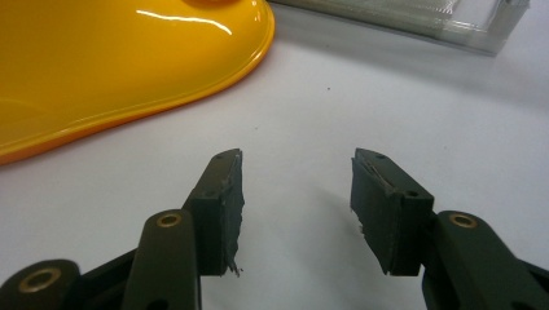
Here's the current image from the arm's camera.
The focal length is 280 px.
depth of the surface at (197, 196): 7.2 cm
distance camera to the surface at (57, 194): 14.1 cm
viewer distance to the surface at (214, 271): 7.3 cm
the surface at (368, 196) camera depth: 8.2 cm
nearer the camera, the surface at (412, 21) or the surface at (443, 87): the surface at (443, 87)
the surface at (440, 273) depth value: 6.2 cm
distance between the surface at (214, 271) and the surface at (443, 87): 15.3 cm
